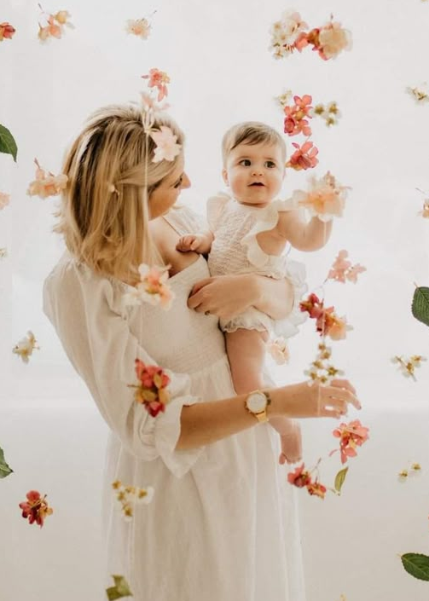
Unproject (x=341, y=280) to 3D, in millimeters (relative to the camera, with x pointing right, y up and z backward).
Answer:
(240, 39, -1643)

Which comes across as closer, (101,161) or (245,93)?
(101,161)

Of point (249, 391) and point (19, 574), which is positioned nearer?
point (249, 391)

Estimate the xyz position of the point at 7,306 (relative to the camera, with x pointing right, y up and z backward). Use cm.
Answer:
(-46, -1, -191)

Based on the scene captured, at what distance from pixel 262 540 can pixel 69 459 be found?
60 centimetres

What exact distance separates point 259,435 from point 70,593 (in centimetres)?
76

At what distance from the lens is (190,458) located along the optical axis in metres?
1.47

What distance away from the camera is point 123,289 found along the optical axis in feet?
4.71

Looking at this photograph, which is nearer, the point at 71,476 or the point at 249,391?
the point at 249,391

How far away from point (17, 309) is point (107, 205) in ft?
1.92

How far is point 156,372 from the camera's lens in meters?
1.41

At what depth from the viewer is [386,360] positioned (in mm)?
1953

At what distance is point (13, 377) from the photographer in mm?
1960

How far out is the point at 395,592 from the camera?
2042 mm

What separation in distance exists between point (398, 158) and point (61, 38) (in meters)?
0.75

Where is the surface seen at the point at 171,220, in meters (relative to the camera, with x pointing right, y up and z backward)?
(-0.08, 0.15, -1.60)

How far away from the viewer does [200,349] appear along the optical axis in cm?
153

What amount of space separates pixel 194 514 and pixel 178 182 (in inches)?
22.6

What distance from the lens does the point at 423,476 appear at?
6.63ft

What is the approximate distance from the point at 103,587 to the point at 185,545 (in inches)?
23.7

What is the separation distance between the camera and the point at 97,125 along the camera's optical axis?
4.68 ft
